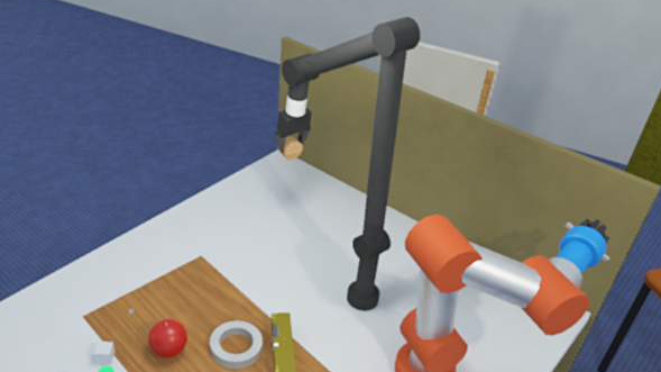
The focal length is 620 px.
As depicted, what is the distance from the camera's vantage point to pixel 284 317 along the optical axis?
4.619ft

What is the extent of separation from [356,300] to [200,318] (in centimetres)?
36.9

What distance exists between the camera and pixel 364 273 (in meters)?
1.449

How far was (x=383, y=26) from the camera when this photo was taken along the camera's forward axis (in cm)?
113.0

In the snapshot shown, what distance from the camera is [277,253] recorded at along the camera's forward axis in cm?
163.9

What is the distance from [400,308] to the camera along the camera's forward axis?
151.8 cm

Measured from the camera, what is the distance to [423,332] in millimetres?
1248

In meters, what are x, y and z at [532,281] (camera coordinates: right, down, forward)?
(0.354, 0.168, 1.121)

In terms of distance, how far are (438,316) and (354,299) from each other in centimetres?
31.8

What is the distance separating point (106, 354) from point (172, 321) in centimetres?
15.2

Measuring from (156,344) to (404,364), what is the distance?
52.8 cm

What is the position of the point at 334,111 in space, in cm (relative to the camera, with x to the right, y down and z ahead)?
(1.2, -21.5, 183.0)

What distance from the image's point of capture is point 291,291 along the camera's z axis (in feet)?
5.019

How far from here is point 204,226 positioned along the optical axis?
1702mm

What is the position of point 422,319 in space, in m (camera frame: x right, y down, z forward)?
(0.180, 0.262, 1.232)

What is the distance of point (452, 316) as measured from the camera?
48.16 inches
